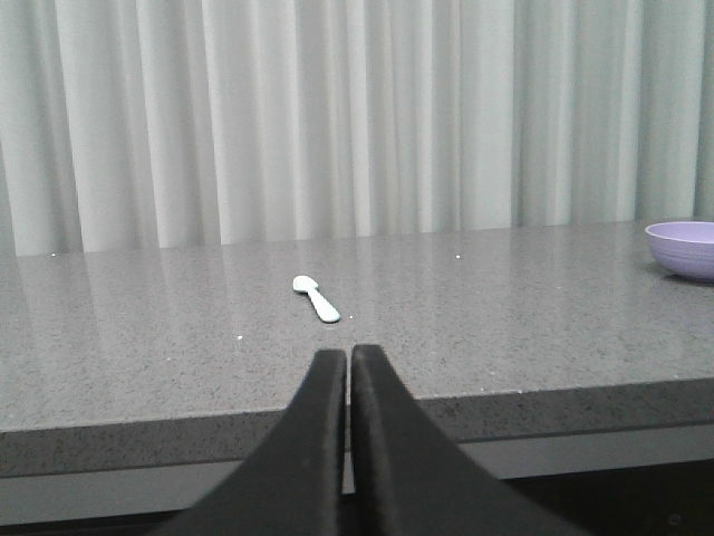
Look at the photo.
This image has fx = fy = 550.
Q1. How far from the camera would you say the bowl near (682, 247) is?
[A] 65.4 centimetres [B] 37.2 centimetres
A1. [A]

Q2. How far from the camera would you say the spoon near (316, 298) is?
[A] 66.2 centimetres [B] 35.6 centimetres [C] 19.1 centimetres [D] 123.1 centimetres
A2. [A]

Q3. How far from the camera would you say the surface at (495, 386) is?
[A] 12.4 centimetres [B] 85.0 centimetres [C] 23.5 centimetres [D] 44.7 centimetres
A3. [D]

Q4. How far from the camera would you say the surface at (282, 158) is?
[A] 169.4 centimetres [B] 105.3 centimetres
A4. [B]

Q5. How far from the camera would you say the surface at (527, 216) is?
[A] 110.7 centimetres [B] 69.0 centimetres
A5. [A]

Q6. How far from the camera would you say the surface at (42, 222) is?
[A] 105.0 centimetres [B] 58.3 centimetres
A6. [A]

